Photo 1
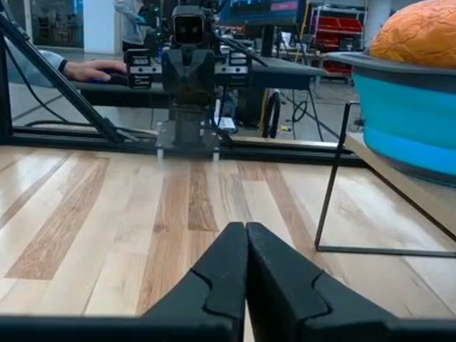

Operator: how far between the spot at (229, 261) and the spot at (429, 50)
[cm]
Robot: 22.3
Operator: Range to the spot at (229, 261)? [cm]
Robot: 8.0
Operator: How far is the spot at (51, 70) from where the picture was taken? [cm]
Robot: 67.1
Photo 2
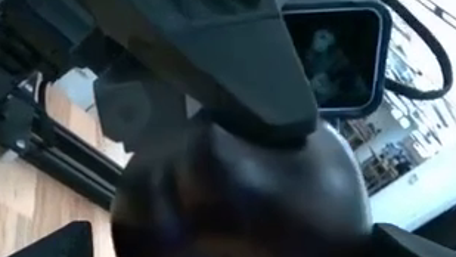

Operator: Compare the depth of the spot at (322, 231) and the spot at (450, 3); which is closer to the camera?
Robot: spot at (322, 231)
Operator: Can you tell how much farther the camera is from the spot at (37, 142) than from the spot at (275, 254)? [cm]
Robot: 40.1
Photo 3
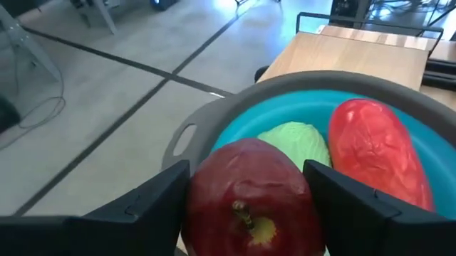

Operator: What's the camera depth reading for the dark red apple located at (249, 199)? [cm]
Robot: 7.7
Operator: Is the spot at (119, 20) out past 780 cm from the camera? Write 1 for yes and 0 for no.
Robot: 0
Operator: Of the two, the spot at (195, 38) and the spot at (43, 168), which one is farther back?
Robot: spot at (195, 38)
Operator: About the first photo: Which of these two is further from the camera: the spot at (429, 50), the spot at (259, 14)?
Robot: spot at (259, 14)
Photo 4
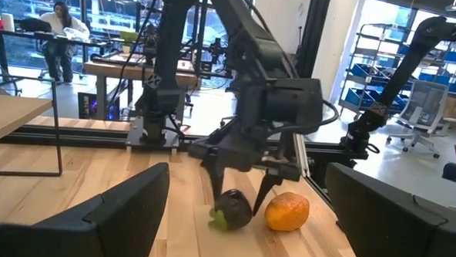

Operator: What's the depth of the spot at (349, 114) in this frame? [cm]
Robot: 442.6
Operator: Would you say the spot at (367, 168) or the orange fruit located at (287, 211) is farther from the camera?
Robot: spot at (367, 168)
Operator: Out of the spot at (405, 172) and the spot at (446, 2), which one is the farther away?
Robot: spot at (446, 2)
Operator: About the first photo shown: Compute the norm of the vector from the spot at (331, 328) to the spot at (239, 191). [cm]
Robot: 56.8
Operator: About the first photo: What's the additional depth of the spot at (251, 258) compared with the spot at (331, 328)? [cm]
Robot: 3.5
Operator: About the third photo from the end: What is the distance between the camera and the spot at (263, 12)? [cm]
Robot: 10.6
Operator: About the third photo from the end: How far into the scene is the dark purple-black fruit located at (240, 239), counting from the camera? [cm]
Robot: 9.1
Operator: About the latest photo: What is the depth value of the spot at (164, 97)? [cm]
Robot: 57.1
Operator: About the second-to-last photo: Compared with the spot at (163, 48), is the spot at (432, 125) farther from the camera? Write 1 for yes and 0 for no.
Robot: 0
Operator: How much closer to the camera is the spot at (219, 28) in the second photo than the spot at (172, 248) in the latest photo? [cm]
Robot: 24.8
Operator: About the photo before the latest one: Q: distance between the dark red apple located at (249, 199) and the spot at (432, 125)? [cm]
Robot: 17.0
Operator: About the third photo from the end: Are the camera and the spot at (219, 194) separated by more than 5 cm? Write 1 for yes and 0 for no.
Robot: 1
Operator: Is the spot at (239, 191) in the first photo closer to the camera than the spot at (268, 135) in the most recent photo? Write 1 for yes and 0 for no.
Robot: 0
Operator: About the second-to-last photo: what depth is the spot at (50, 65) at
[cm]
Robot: 234.4
